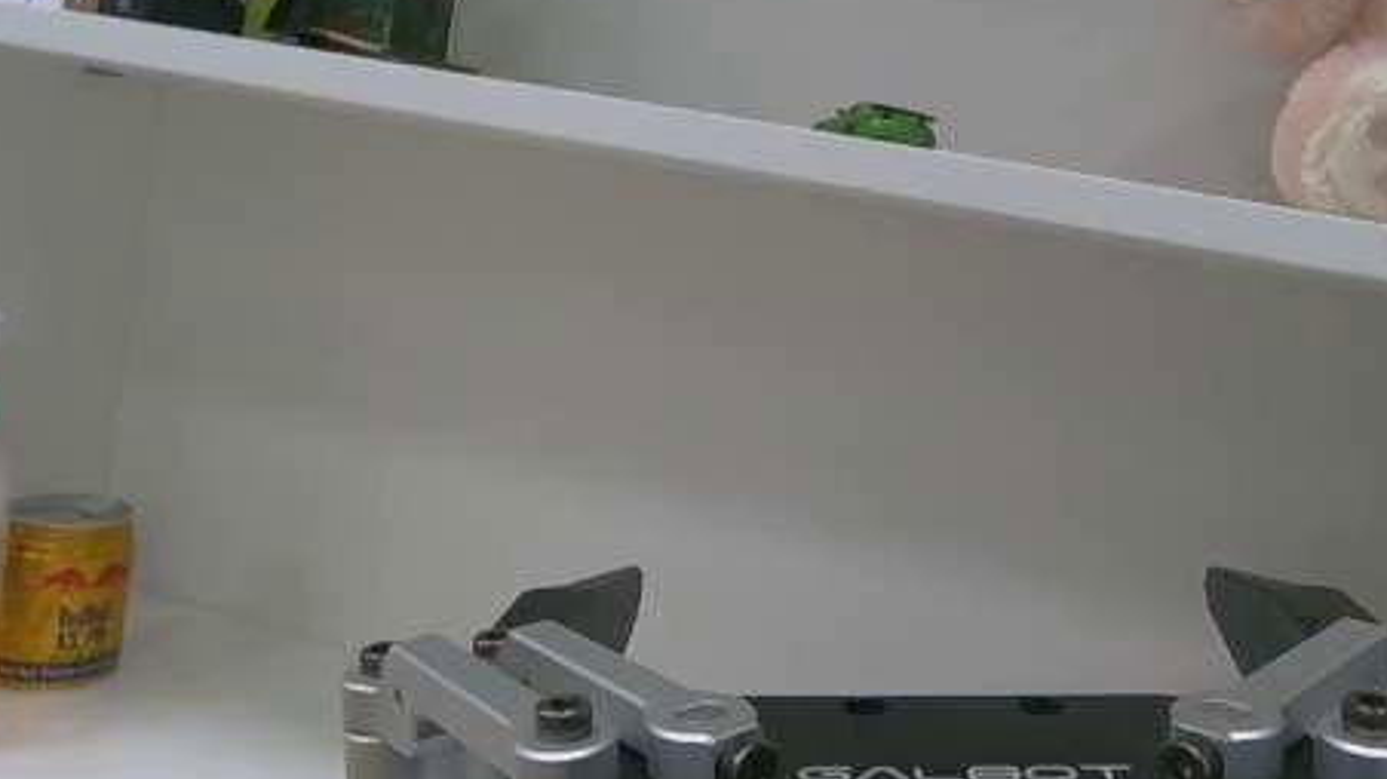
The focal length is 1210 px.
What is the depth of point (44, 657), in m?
0.623
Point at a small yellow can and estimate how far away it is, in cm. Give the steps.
Position in the image: (72, 544)
Edge pixels: (56, 682), (76, 496)
Size in the image = sqrt((76 - 56)**2 + (682 - 496)**2) = 187 px
Physical size ~ 9.7 cm
Depth = focal length * physical size / size in the image = 1210 * 9.7 / 187 = 62.8 cm
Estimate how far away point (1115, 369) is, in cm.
64.5
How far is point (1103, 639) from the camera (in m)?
0.651
